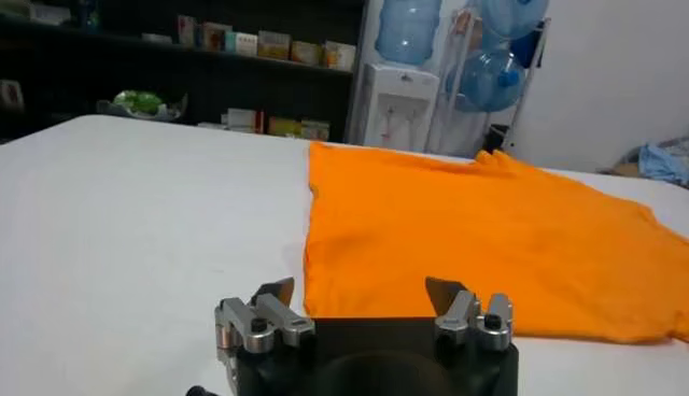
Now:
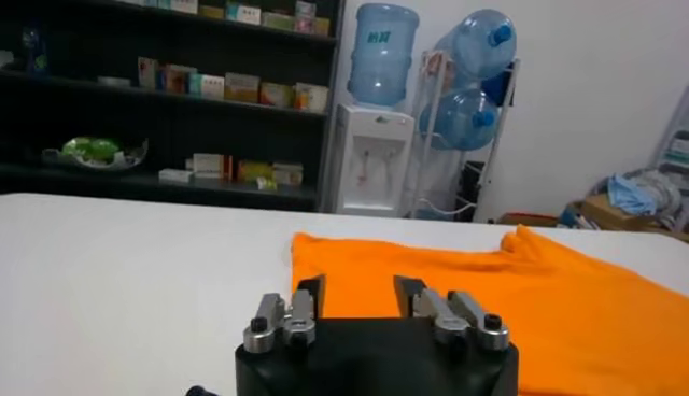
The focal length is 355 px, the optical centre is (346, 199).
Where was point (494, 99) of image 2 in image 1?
[522, 60]
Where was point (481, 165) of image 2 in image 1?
[505, 128]
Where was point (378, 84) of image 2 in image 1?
[405, 42]
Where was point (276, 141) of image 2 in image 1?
[305, 99]
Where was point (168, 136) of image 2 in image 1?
[205, 92]
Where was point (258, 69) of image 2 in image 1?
[290, 28]
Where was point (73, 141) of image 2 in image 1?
[123, 94]
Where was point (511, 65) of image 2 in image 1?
[541, 24]
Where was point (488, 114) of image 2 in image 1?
[514, 74]
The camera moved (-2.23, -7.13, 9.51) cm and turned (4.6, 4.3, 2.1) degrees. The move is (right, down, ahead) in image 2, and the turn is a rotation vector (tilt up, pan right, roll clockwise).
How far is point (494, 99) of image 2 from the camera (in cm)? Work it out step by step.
In image 1: (522, 60)
Lens distortion: small
Without the rotation = (522, 60) rotated by (-4.6, -4.3, -2.1) degrees = (481, 90)
Parallax in x = 481 − 494 = -13 px
Pixels from centre = 481 − 346 = 135 px
Depth = (focal length × move right − pixels from centre × move ahead) / parallax = (355 × (-2.23) − 135 × 9.51) / (-13) = (-791.65 − 1283.85) / (-13) = -2075.5 / (-13) = 159.7 cm
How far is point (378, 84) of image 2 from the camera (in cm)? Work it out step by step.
In image 1: (405, 42)
Lens distortion: small
Without the rotation = (405, 42) rotated by (-4.6, -4.3, -2.1) degrees = (371, 75)
Parallax in y = 75 − 84 = -9 px, too small to triangulate
Depth by eye ≈ 151.1 cm
